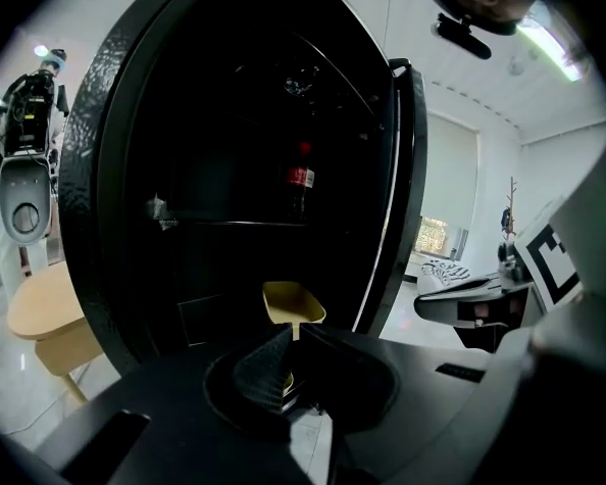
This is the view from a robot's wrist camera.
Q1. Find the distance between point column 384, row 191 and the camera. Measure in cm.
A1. 23.3 centimeters, roughly.

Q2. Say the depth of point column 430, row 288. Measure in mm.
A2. Around 1281 millimeters.

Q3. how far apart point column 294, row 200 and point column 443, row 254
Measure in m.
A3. roughly 2.691 meters

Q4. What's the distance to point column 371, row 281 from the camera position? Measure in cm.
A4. The depth is 26.1 centimeters.

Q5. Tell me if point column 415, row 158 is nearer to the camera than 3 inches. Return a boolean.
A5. False

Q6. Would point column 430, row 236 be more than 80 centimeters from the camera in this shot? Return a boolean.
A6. True

